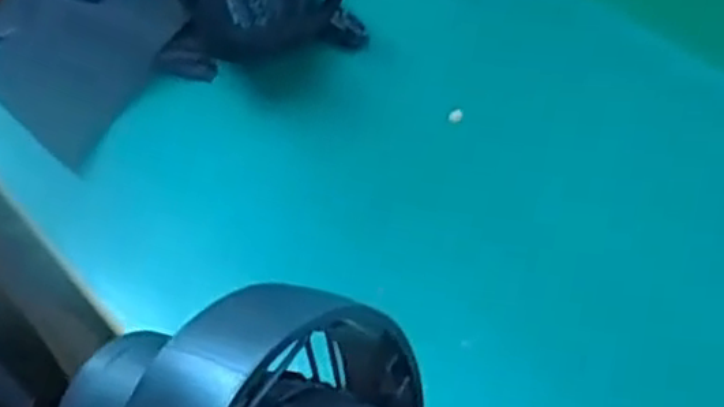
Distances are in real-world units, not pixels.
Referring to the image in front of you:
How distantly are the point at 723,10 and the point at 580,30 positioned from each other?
106.4cm

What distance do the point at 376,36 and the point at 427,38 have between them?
0.030 metres

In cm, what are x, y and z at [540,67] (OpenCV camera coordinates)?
(10.1, -7.8, 53.5)

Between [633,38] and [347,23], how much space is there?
0.553 ft

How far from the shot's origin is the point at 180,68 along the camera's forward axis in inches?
20.70

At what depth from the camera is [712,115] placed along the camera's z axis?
516 mm

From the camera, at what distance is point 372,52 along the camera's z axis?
0.545 m

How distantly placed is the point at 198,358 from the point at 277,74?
347 millimetres

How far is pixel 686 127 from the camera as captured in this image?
506mm

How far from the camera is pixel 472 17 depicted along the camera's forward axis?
0.562 metres

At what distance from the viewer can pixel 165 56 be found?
1.717 ft

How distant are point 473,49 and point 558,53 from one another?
48mm

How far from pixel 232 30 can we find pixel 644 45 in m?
0.242

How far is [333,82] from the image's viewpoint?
1.735ft

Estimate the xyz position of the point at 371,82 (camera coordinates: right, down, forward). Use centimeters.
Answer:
(0.5, -6.9, 52.9)

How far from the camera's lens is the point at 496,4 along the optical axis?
0.567m

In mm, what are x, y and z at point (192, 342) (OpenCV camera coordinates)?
(-38, 31, 205)

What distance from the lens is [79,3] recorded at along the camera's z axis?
547 millimetres
